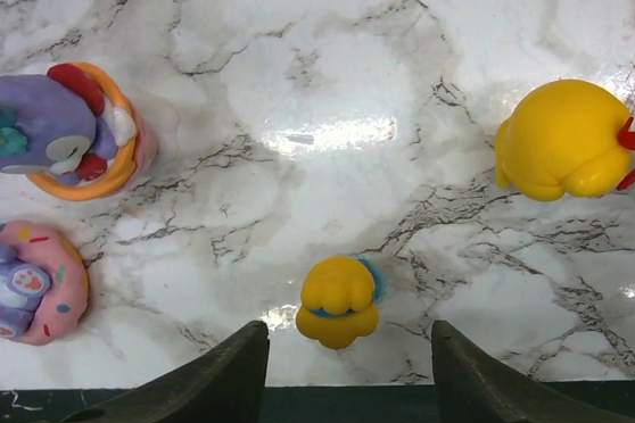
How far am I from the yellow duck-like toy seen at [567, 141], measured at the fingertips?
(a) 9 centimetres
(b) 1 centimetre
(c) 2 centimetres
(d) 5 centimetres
a
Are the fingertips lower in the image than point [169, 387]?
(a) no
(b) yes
a
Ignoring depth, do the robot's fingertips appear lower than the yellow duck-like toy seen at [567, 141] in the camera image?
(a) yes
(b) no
a
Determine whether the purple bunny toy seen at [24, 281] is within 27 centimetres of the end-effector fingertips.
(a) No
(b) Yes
b
